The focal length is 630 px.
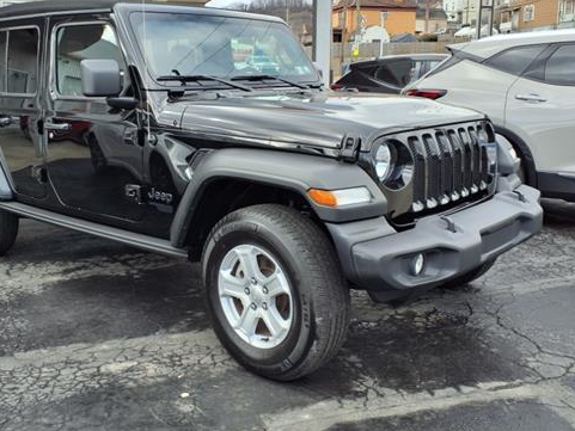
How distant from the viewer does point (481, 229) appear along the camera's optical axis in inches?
120

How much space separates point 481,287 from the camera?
4.39 meters

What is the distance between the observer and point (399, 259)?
106 inches

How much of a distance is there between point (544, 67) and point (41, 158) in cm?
434

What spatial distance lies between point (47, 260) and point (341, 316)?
10.1 feet

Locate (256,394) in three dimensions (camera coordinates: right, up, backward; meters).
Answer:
(-0.15, -0.83, -2.95)

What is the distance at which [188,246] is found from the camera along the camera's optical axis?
3.43 meters

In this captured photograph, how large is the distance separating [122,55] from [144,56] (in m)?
0.15

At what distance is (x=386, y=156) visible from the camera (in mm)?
2868

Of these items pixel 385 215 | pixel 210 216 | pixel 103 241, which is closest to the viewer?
pixel 385 215

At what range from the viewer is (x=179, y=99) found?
11.6 ft

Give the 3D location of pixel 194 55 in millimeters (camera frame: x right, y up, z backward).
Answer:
(-571, 981, -3807)

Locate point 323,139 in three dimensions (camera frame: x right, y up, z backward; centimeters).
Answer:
(16, 34, -281)

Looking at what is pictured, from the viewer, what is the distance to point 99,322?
376 centimetres

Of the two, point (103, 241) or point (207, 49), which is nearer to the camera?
point (207, 49)

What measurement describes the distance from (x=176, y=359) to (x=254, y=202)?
918 mm

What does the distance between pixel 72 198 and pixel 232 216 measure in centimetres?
159

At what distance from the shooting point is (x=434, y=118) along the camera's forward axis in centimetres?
322

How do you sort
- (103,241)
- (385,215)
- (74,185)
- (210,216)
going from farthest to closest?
(103,241) > (74,185) > (210,216) > (385,215)

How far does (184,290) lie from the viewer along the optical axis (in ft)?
14.1

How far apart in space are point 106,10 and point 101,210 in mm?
1238

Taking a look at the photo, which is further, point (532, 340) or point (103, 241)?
point (103, 241)

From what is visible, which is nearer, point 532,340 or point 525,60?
point 532,340
